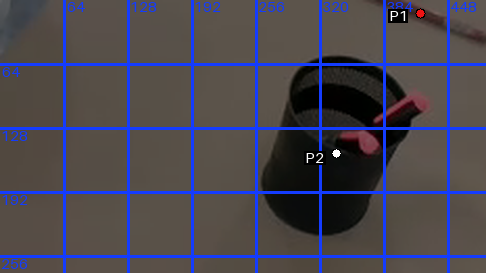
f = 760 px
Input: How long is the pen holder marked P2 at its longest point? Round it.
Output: 5 inches
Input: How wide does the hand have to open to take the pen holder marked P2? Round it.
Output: 3 inches
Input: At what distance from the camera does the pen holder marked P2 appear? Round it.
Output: 18 inches
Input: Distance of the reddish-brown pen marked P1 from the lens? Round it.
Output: 27 inches
